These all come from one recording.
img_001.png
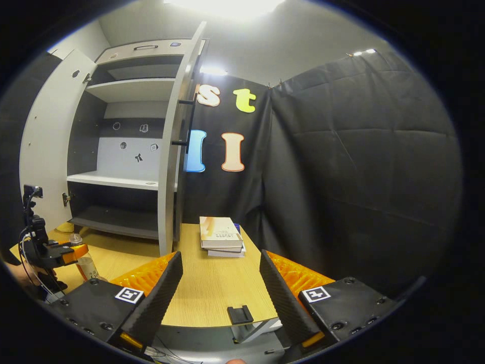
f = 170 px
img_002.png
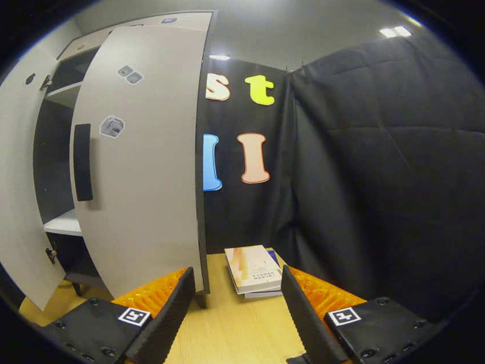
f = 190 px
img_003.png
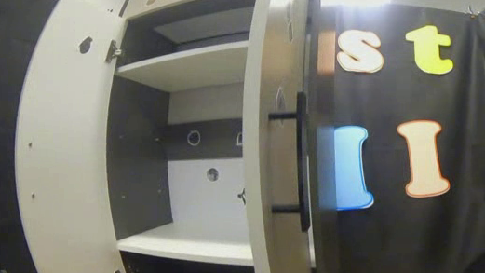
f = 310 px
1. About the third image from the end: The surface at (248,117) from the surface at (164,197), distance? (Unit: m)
1.188 meters
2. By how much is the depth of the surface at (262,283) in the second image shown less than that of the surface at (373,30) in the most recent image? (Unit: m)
0.588 meters
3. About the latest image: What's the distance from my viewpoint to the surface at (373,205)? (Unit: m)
0.944 meters
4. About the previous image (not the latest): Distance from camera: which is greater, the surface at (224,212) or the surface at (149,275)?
the surface at (224,212)
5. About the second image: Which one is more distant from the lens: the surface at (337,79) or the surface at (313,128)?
the surface at (313,128)
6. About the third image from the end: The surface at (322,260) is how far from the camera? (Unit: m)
0.743 meters
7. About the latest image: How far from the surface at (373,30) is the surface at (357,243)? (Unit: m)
1.010 meters
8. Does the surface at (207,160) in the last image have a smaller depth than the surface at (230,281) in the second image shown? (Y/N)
N
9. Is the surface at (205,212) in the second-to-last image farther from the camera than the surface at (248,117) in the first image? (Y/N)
N
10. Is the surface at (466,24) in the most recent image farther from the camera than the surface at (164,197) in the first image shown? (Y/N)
Y
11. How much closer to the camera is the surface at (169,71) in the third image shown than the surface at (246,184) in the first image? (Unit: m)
0.508 meters
